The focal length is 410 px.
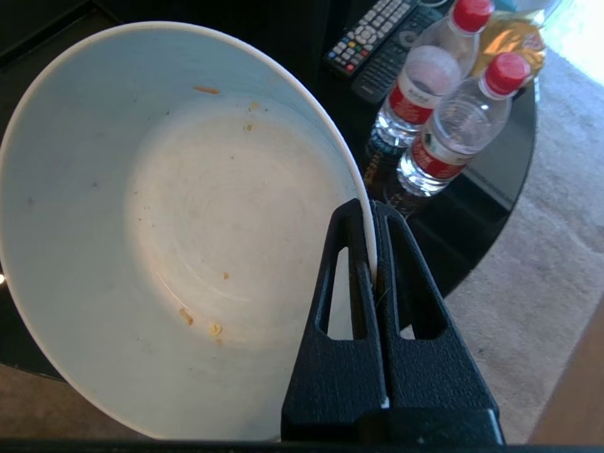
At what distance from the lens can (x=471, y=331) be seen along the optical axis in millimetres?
880

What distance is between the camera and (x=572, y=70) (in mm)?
1150

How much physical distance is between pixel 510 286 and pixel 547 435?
1.060 ft

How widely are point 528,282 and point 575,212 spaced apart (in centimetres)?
24.5

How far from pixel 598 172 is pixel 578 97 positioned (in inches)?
9.53

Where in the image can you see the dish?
[182,227]

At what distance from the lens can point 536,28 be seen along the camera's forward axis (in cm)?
53.1

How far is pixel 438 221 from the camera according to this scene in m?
0.503

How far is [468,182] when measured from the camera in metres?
0.521

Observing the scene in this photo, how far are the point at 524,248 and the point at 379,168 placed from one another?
63.7 centimetres

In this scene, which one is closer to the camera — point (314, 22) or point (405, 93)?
point (405, 93)

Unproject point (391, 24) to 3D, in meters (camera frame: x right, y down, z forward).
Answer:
(0.126, -0.285, 0.565)

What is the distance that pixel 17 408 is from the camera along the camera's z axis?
78.0 centimetres

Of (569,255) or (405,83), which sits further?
(569,255)

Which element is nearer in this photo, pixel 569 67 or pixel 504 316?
pixel 504 316

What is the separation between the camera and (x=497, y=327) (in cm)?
88.7

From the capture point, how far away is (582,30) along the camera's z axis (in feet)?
3.959

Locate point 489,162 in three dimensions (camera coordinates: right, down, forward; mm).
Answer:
(255, -87, 533)
